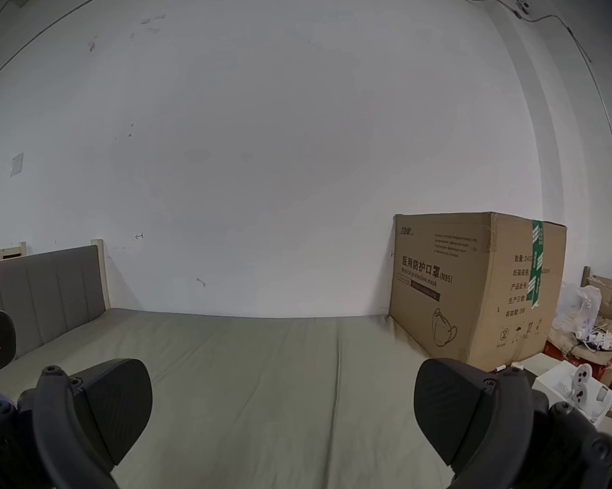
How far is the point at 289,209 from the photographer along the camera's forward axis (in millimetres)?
1051

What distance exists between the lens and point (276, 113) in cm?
99.9

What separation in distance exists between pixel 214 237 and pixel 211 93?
0.727m

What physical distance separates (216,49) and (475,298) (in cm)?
156.5

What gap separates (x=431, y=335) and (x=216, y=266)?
0.951 m

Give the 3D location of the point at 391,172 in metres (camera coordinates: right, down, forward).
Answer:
(0.421, -0.350, 1.079)

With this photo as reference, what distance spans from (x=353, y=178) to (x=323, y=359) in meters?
0.784

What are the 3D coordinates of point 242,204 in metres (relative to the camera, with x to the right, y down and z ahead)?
(-0.285, -0.183, 1.027)

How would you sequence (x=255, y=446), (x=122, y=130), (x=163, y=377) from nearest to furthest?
(x=255, y=446), (x=163, y=377), (x=122, y=130)

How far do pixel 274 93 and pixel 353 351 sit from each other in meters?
1.166

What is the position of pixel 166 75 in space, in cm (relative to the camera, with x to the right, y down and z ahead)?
(-71.8, -93.1, 90.7)

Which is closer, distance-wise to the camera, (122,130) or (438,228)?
(438,228)

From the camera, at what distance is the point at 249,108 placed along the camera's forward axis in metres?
0.983

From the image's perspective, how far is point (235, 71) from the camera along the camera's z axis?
95.1 centimetres

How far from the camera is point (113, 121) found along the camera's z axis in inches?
35.29

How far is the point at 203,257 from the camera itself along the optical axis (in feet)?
3.375

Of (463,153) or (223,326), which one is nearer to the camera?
(223,326)

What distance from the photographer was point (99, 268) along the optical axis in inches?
35.80

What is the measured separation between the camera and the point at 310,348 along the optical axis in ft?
2.590

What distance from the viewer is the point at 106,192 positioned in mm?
935

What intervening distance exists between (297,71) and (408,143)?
663 mm

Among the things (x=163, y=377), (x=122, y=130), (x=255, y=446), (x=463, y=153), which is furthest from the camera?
(x=463, y=153)

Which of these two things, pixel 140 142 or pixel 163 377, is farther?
pixel 140 142
